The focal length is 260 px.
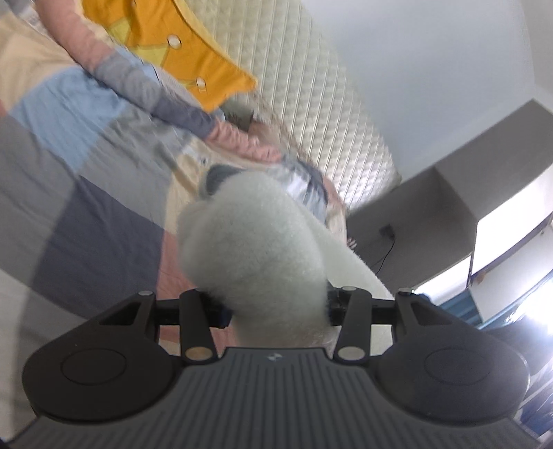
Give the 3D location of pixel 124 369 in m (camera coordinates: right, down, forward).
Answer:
(-0.038, 0.038, 0.048)

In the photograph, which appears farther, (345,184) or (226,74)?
(345,184)

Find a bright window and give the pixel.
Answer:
(507, 225)

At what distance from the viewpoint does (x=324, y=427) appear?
0.121 ft

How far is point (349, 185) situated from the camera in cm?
130.4

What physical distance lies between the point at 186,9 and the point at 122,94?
19.46 inches

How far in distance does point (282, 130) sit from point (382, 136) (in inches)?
23.60

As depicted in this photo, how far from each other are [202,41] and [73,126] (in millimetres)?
561

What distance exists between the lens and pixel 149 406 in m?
0.04

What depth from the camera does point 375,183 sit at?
4.359 ft

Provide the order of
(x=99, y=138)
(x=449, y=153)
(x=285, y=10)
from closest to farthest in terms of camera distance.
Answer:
(x=99, y=138) → (x=285, y=10) → (x=449, y=153)

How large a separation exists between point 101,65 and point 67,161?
0.819 feet

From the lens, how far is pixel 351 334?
0.229ft

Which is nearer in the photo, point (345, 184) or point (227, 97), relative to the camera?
point (227, 97)

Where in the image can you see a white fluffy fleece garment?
(252,235)

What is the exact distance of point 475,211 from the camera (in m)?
1.04

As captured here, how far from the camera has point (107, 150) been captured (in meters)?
0.37

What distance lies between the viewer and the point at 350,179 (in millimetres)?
1278

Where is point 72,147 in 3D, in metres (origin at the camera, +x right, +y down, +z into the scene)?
(-0.322, -0.109, 0.301)

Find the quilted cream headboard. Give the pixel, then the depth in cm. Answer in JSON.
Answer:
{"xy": [328, 114], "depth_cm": 102.7}

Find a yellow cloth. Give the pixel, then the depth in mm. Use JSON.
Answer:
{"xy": [180, 45], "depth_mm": 622}
